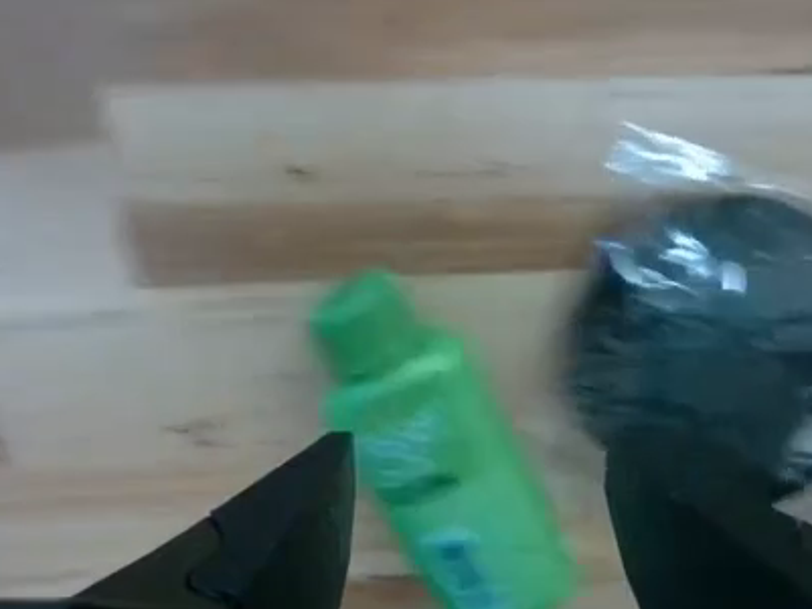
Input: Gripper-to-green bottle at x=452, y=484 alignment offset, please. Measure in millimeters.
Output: 3 millimetres to the left, then 25 millimetres down.
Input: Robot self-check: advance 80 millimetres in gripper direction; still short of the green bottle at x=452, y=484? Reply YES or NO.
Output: NO.
